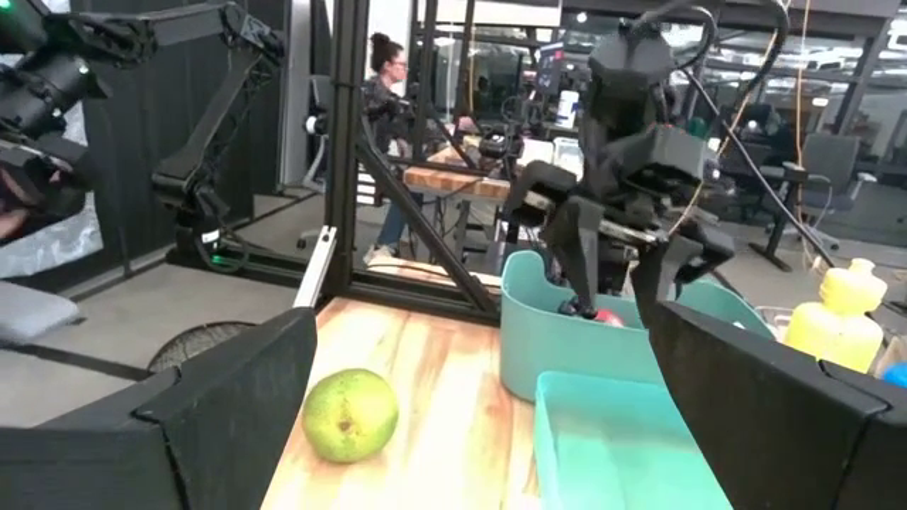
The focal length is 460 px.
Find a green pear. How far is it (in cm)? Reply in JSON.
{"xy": [350, 410], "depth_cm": 37.2}
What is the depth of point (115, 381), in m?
1.734
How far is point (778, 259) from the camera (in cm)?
391.3
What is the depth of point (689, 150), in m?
0.335
